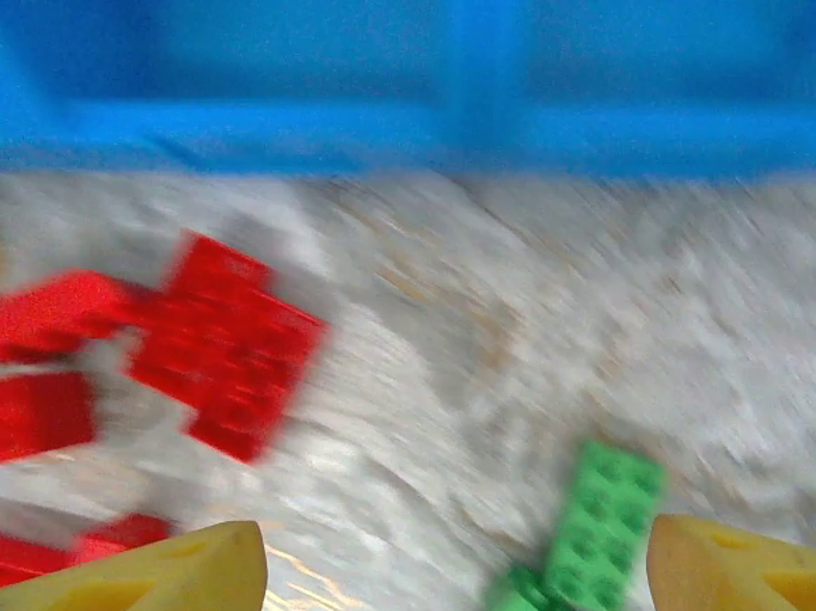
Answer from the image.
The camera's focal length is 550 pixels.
If the red lego at (45, 408) were packed so it is in the same image column as the small green plastic brick at (620, 485), would that mean pushing it left?
no
Suppose a caption reads 'the small green plastic brick at (620, 485) appears on the right side of the red lego at (45, 408)'. Is the caption correct?
yes
To bring the blue bin at (600, 87) to the middle of the view, should the viewport pan right or left?
right
